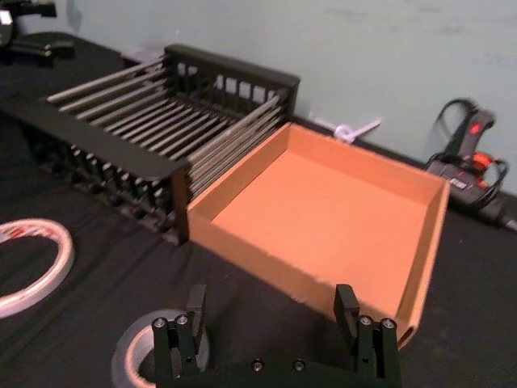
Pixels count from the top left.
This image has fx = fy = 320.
**Question:** What distance separates the white tape near [13, 303] from the brown box near [315, 213]?
**Answer:** 273 mm

**Question:** What's the actual width across the brown box?
**Answer:** 202 mm

**Question:** Which lies at the greater depth: the white tape near [13, 303] or the brown box?
**Answer:** The brown box

